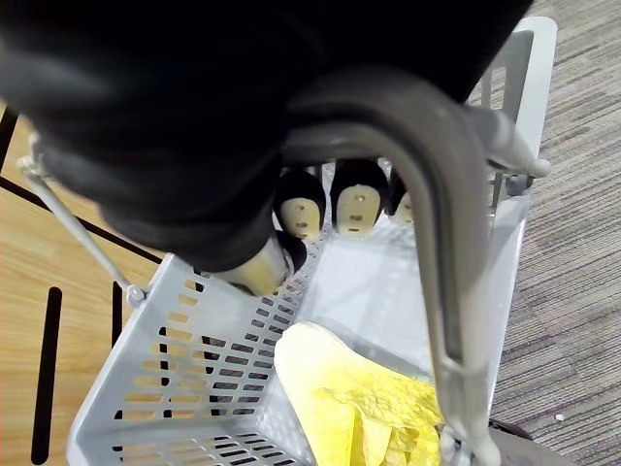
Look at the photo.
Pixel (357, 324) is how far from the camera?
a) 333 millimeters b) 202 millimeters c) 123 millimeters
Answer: a
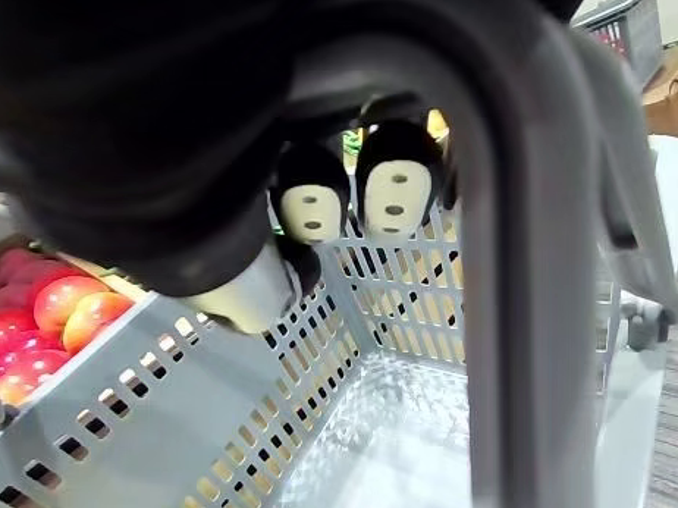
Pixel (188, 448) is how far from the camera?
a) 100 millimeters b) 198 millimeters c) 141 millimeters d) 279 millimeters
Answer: d
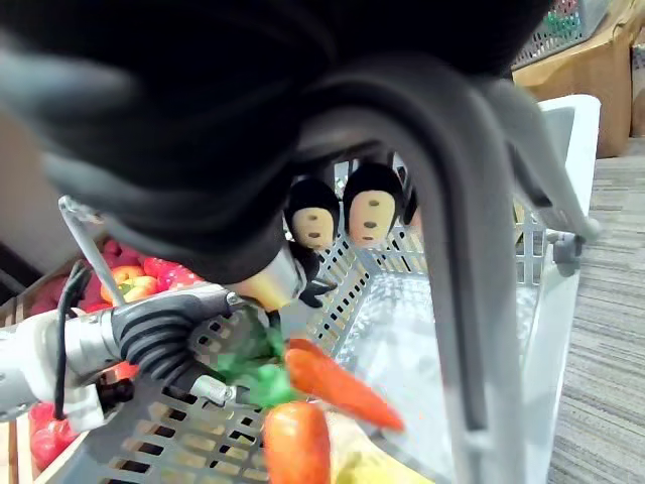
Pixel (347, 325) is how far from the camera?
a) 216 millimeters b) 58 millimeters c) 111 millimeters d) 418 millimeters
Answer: d
